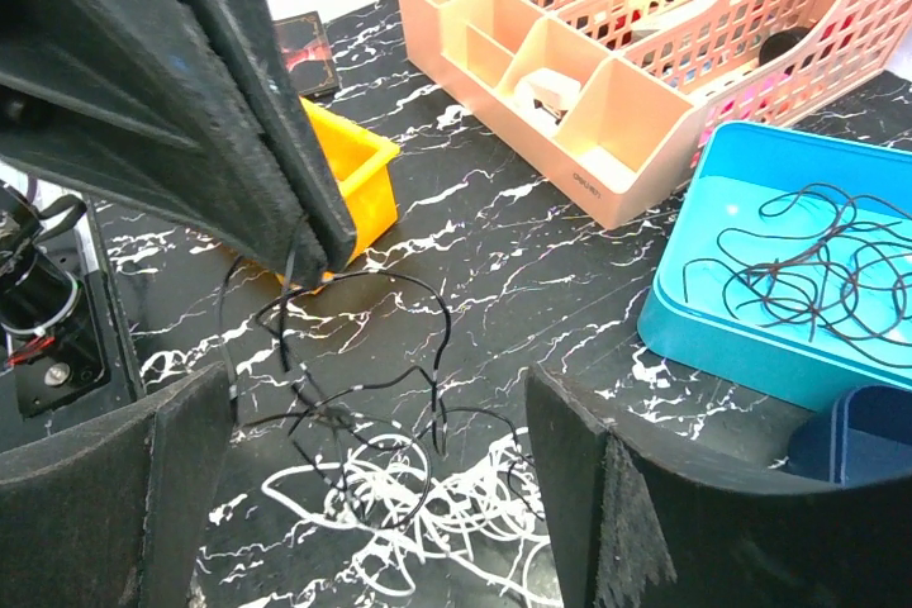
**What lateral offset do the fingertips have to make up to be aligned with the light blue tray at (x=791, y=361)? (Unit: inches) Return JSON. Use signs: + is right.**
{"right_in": 9.1}

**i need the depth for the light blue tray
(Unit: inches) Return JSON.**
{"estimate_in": 12.4}

